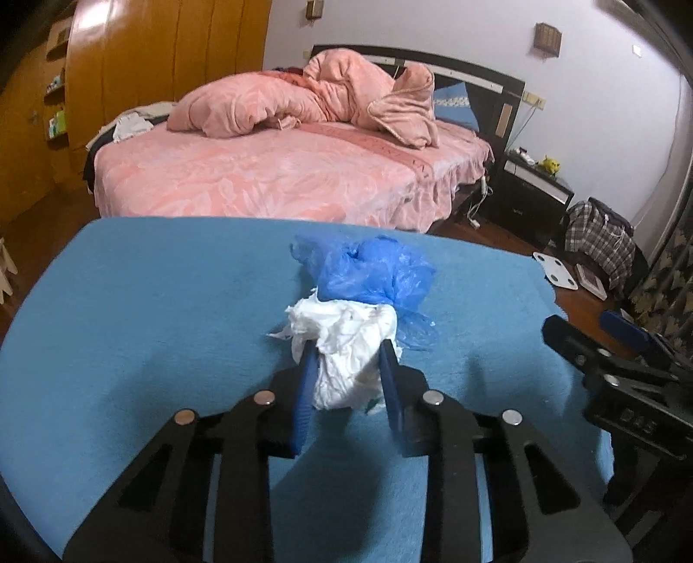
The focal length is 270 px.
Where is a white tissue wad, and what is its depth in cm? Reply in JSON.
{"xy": [350, 331], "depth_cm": 12.0}
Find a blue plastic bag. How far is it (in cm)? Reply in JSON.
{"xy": [376, 270], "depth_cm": 16.0}
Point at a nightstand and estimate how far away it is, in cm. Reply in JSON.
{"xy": [530, 200], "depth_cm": 128.7}
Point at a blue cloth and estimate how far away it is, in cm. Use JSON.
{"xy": [150, 319], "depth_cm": 14.7}
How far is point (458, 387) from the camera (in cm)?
14.7
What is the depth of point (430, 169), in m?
0.720
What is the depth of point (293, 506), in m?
0.088
